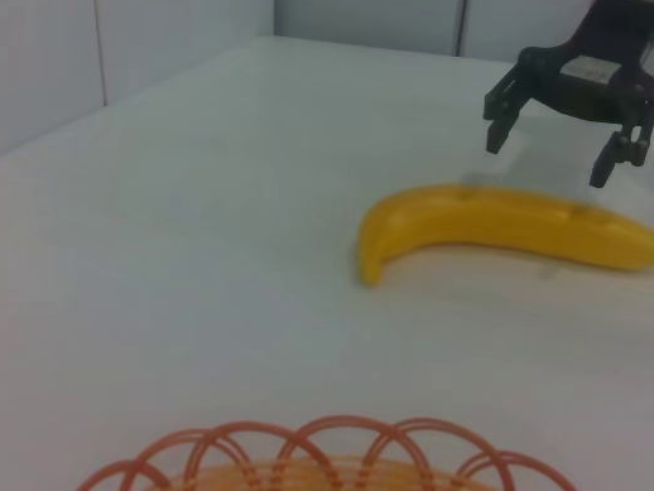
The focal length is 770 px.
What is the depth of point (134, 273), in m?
0.464
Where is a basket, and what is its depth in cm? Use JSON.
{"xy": [298, 466], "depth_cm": 32.3}
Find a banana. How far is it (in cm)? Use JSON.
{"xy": [551, 226], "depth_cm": 47.1}
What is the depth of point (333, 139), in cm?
65.8
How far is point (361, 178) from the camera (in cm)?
58.4
